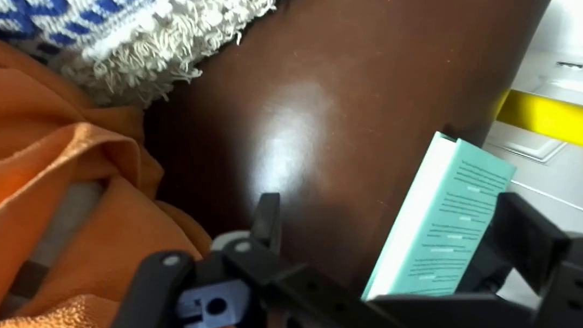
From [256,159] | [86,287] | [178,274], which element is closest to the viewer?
[178,274]

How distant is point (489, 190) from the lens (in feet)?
1.338

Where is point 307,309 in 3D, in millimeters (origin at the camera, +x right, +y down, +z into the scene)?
(3, 31, 84)

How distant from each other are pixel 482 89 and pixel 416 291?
0.208m

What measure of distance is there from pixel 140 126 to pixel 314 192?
20.4 cm

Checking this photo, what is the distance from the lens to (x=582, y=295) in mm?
85

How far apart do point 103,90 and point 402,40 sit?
0.955ft

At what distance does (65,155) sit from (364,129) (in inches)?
9.58

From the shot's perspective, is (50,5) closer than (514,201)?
No

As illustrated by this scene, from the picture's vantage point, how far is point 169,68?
39.8cm

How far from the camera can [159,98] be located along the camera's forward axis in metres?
0.436

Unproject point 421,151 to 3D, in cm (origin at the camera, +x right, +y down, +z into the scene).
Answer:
(12.3, -1.1, 36.9)

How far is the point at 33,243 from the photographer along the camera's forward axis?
247mm

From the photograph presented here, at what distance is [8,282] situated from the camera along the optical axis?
0.734 ft

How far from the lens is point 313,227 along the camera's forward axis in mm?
393

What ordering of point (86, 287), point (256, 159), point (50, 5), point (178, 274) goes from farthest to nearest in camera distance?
point (256, 159), point (50, 5), point (86, 287), point (178, 274)

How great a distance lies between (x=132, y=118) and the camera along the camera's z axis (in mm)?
425

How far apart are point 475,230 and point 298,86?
24.5 cm

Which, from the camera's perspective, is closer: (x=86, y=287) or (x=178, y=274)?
(x=178, y=274)

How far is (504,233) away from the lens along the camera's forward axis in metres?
0.148

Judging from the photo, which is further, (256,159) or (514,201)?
(256,159)

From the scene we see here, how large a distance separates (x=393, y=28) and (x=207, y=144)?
217 mm

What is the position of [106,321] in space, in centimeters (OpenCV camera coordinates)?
(-10.0, 8.5, 22.0)
